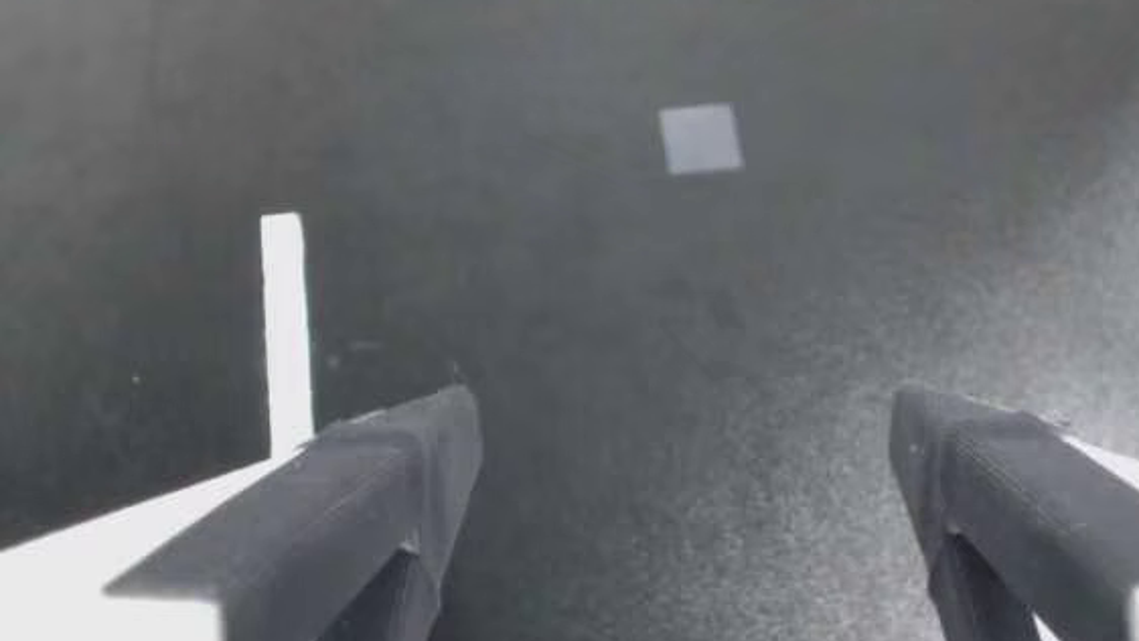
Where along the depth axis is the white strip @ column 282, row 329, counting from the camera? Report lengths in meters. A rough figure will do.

0.30 m.

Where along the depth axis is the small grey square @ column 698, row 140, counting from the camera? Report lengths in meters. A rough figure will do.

0.33 m.

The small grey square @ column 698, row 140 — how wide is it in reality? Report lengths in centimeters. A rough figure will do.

2 cm.

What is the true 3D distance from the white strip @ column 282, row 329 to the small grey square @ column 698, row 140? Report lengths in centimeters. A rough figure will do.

11 cm.

